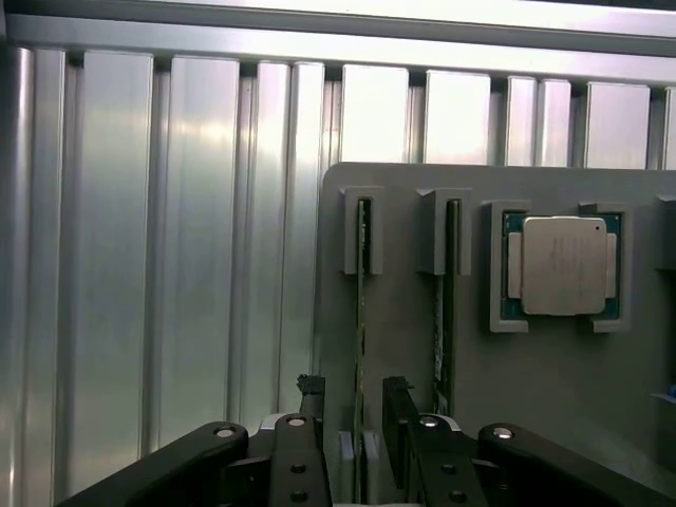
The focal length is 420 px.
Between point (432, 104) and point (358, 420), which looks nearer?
point (358, 420)

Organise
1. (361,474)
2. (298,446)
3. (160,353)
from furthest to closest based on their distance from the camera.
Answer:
(160,353)
(361,474)
(298,446)

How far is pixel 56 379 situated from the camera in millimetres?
191

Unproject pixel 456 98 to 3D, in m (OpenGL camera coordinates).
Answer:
(0.057, 0.076, -0.198)

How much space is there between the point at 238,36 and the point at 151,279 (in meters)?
0.12

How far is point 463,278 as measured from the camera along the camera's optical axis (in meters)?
0.19

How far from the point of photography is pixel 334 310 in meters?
0.19

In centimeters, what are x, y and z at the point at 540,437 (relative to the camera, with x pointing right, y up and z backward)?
(4.8, -4.3, -9.8)

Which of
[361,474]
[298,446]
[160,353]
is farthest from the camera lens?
[160,353]

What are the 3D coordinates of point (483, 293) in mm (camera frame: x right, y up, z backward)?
(67, -16, -190)

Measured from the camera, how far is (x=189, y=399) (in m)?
0.19

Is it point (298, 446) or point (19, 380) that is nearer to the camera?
point (298, 446)

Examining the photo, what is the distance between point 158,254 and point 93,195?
4.0 cm

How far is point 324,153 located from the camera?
199 mm

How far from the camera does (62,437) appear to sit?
191 mm

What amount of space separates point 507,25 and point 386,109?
7.2 centimetres

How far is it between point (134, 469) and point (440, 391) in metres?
0.13

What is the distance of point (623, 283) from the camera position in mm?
183

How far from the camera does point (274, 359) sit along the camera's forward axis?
0.20m

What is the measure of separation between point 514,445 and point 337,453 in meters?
0.11

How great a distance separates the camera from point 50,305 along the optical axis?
0.19 metres

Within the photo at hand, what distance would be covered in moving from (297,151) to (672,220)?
0.582 feet

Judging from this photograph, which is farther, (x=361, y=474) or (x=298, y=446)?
(x=361, y=474)
